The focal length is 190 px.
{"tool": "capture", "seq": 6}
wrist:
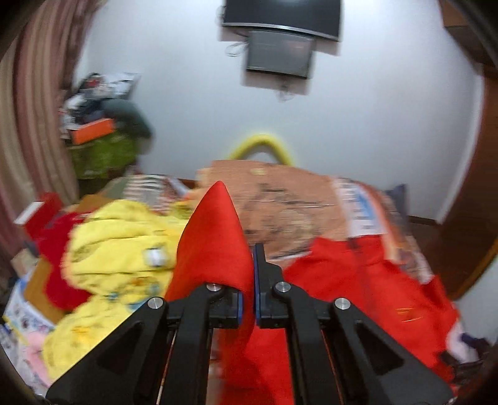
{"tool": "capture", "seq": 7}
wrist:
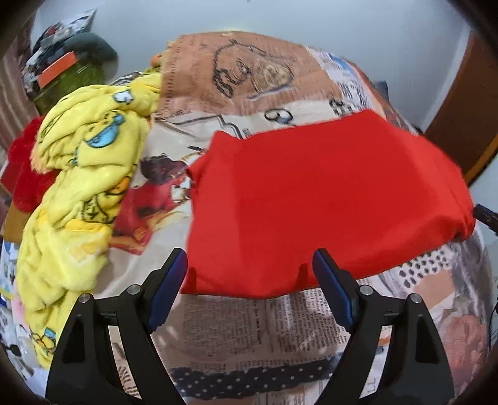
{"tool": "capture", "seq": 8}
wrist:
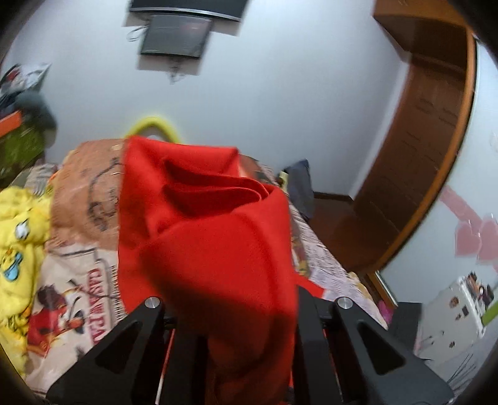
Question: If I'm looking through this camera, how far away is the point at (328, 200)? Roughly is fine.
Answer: 1962 mm

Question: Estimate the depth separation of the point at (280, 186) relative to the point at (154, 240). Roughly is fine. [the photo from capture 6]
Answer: 193 mm

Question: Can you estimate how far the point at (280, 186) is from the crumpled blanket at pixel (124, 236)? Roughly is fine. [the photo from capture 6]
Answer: 416 mm

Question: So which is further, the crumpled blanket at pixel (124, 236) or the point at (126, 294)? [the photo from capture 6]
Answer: the crumpled blanket at pixel (124, 236)

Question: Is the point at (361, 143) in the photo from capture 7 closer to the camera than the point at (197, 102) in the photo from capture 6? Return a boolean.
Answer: true

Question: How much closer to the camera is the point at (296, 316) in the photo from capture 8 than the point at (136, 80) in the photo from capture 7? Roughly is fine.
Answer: 235 mm

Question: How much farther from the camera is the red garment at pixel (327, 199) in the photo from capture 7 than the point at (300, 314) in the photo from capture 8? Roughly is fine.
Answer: 112 mm

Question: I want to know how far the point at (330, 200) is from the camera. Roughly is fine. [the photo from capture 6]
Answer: 552 mm

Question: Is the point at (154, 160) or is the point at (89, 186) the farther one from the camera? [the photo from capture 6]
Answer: the point at (154, 160)

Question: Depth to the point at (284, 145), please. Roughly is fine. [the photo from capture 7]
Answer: 234 mm

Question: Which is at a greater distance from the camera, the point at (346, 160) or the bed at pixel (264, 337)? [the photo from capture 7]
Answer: the point at (346, 160)

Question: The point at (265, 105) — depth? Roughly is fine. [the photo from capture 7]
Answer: 378 mm

